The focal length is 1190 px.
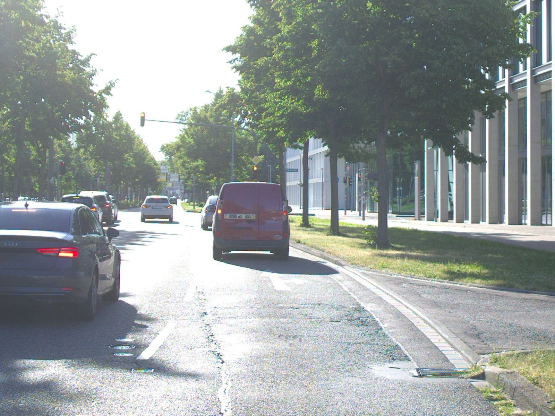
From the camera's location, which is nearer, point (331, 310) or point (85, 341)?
point (85, 341)

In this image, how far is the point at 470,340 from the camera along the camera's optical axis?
12795mm

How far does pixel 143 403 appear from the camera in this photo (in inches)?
349

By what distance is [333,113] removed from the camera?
4197 centimetres

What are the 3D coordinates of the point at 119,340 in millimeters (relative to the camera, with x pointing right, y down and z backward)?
(-1649, 1385, -12473)

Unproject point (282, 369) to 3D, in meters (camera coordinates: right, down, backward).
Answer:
(0.04, 1.43, -10.58)

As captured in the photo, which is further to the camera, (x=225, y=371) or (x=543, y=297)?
(x=543, y=297)

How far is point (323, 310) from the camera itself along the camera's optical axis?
15.7 meters

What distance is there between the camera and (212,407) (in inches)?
344

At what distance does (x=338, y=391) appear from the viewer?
9332mm

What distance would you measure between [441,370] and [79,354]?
3.46m

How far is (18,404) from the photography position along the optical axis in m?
8.72

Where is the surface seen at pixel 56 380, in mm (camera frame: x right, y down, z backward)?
(-1814, 1405, -9762)

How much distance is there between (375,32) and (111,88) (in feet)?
108

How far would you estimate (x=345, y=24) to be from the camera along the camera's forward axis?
1161 inches

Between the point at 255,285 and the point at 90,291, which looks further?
the point at 255,285

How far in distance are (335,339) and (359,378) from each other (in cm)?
256

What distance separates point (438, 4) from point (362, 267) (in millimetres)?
7515

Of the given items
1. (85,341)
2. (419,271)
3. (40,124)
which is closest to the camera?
(85,341)

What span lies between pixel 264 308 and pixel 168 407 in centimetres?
729

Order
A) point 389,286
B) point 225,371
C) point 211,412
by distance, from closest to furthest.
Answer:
point 211,412, point 225,371, point 389,286

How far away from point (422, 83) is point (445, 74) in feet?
2.68

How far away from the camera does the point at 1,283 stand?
41.7 feet
